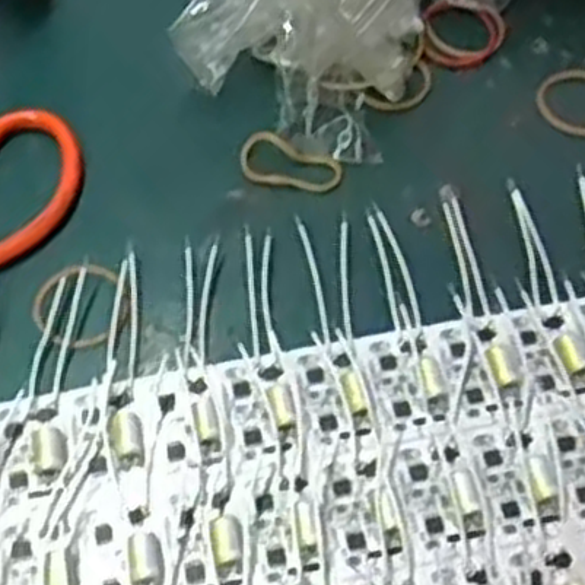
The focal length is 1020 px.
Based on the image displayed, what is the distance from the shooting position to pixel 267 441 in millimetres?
298

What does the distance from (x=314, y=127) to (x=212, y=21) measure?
0.050m

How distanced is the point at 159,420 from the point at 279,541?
0.164 ft

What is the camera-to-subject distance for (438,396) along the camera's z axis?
30.2 cm

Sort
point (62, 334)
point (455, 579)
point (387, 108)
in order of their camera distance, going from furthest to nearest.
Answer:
1. point (387, 108)
2. point (62, 334)
3. point (455, 579)

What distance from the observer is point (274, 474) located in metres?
0.293

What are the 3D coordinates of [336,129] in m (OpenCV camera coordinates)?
(0.015, -0.056, 0.346)

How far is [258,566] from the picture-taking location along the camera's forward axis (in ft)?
0.921

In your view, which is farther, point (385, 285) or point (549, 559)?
point (385, 285)

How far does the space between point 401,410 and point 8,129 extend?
0.161 m

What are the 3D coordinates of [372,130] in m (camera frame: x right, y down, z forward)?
(0.028, -0.056, 0.350)

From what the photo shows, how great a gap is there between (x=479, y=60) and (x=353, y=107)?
51mm

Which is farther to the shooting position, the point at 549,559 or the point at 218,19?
the point at 218,19

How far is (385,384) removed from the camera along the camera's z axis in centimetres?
30.7

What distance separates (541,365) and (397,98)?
0.106 meters

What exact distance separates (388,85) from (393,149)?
0.072 ft

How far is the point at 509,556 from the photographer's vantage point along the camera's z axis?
285 mm

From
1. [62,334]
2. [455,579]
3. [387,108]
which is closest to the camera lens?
[455,579]

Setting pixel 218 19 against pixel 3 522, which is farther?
pixel 218 19

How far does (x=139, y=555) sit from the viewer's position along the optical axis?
10.82 inches

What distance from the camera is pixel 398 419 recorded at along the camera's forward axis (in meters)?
0.302

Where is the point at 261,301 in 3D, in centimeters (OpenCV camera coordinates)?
(-0.9, 0.3, 31.7)

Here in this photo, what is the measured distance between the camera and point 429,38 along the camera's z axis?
36.4 cm
